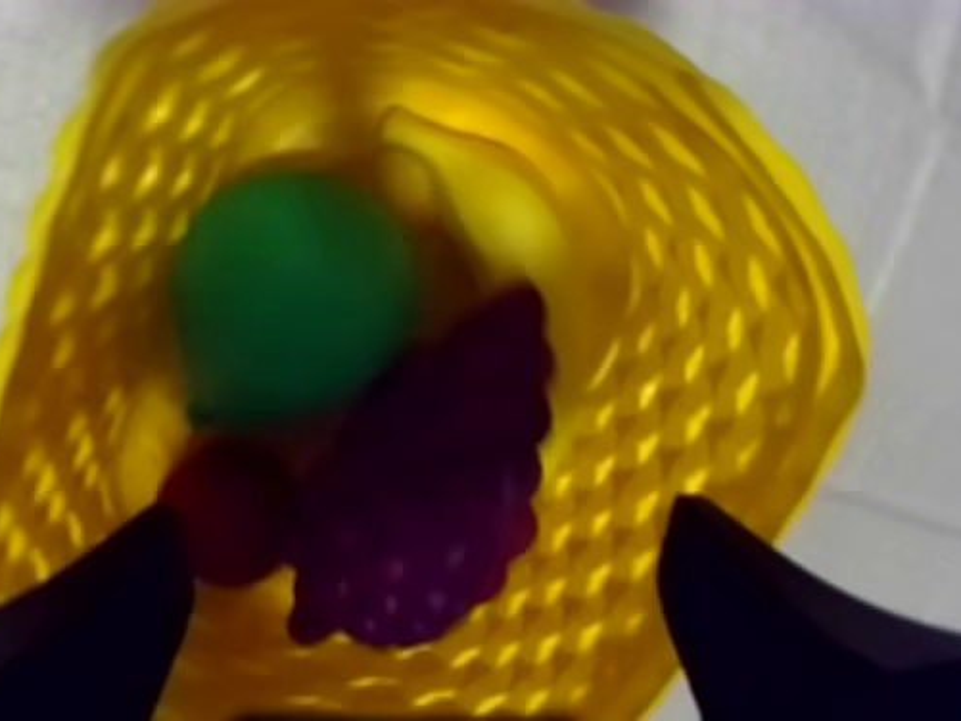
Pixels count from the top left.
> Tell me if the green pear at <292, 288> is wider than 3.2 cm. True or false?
true
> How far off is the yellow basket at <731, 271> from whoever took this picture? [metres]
0.190 m.
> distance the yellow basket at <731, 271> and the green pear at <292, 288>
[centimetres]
It comes to 11.4 cm.
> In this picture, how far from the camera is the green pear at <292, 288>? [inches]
The camera is 6.8 in from the green pear at <292, 288>.
